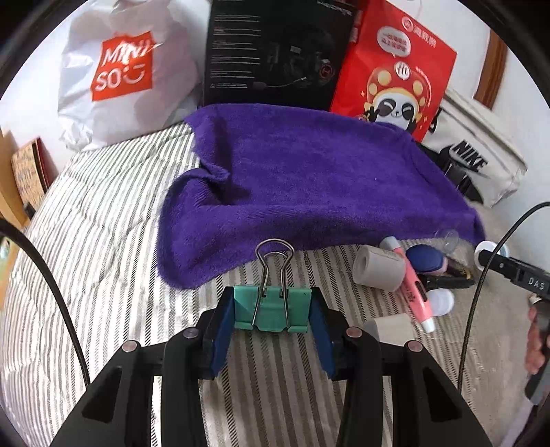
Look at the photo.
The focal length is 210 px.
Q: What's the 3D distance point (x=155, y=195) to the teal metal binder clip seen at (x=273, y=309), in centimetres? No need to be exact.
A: Roughly 15 cm
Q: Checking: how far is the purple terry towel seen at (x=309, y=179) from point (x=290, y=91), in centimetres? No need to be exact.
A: Roughly 18 cm
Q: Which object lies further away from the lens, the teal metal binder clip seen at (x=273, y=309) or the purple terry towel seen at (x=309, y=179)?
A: The purple terry towel
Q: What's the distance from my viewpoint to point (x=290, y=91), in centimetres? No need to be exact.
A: Roughly 27 cm
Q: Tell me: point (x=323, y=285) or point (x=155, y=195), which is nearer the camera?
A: Point (x=323, y=285)
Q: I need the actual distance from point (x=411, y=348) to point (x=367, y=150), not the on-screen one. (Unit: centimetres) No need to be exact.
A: Roughly 29 cm
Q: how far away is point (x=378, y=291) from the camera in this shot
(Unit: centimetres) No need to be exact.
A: Roughly 14 cm
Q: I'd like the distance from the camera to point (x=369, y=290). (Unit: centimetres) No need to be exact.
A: Roughly 14 cm
